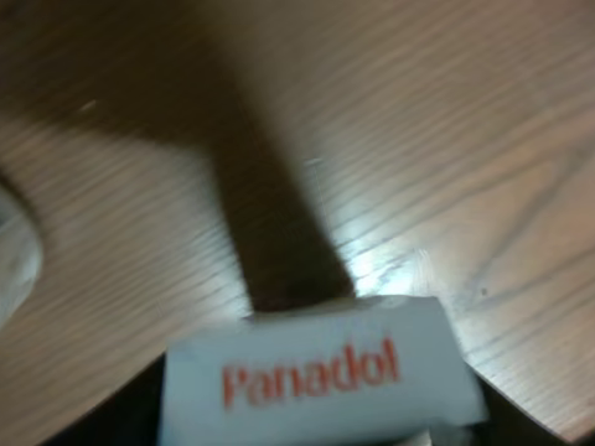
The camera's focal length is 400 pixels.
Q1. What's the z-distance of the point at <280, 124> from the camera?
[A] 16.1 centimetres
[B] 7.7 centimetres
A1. A

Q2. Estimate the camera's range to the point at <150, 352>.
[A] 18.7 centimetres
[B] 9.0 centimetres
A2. A

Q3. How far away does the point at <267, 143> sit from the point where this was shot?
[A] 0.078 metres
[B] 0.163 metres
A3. B

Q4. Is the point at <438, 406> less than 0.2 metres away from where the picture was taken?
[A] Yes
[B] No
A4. A

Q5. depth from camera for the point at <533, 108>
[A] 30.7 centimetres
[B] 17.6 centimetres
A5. B

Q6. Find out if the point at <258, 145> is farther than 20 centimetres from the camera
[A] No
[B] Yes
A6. A

